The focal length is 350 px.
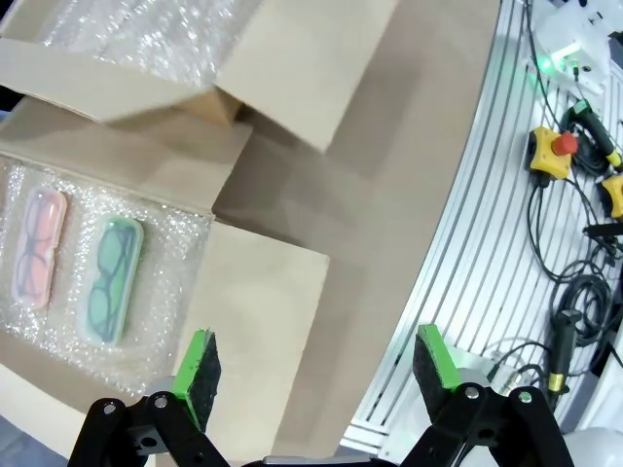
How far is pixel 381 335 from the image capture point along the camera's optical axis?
1.370 ft

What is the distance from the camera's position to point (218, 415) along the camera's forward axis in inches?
12.48

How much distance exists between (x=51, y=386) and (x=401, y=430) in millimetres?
559

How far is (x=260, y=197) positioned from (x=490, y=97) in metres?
0.489

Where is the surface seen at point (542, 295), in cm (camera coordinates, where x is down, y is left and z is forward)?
(11.0, -45.1, 57.7)

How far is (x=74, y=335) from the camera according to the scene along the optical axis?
1.293ft

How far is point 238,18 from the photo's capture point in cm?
39.1

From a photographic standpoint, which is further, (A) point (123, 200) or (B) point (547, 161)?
(B) point (547, 161)

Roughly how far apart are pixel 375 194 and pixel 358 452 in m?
0.465

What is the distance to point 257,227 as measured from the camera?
40.8 centimetres

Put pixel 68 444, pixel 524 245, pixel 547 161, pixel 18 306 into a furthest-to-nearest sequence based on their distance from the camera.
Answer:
pixel 524 245 > pixel 547 161 > pixel 18 306 > pixel 68 444

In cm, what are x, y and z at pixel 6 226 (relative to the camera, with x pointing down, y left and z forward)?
(-1.9, 45.4, 38.5)

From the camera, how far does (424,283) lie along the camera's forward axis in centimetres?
56.1

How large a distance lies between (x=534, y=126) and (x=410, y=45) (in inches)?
14.35

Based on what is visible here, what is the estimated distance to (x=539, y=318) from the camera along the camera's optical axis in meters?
0.575

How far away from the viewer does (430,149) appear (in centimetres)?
42.1

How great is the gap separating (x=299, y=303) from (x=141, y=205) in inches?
8.59

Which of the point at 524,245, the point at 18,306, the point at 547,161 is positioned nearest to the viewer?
the point at 18,306

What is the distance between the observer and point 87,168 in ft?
1.050

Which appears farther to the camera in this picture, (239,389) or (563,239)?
(563,239)

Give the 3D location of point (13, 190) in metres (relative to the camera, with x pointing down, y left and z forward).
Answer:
(-0.072, 0.441, 0.386)

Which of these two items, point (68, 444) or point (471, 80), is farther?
point (471, 80)

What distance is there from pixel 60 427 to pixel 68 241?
24.0 centimetres
